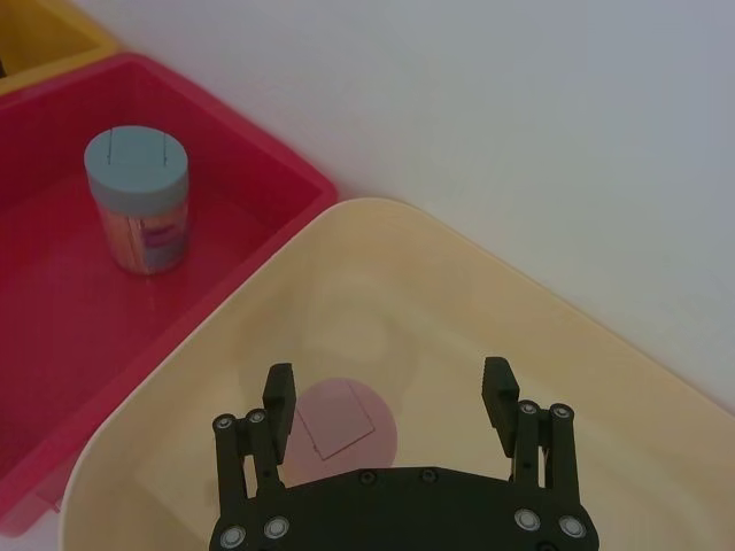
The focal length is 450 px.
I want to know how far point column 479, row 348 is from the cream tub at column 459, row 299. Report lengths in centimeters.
About 4.3 cm apart.
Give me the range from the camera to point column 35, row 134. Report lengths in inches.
Roughly 10.4 in from the viewpoint.
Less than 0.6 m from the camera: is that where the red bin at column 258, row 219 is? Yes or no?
Yes
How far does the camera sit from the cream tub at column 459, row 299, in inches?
It's roughly 11.9 in from the lens.
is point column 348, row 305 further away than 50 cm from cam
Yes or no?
No
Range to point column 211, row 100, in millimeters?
290 mm, roughly.
